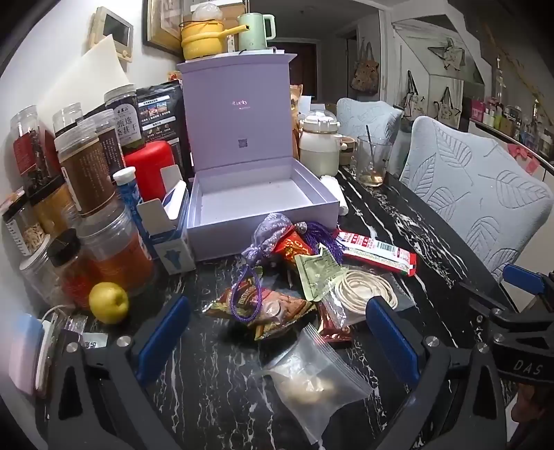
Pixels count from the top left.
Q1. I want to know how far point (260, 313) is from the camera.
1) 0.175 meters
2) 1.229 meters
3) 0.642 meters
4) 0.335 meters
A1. 1

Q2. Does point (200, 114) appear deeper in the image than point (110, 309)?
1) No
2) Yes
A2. 2

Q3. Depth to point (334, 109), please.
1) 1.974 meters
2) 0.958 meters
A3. 2

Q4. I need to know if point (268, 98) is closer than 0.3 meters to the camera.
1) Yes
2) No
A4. 2

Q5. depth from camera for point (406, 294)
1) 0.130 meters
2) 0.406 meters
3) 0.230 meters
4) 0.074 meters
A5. 3

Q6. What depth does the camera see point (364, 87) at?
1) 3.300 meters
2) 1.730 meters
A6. 2

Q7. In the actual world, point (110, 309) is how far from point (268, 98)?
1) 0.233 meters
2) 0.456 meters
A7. 2

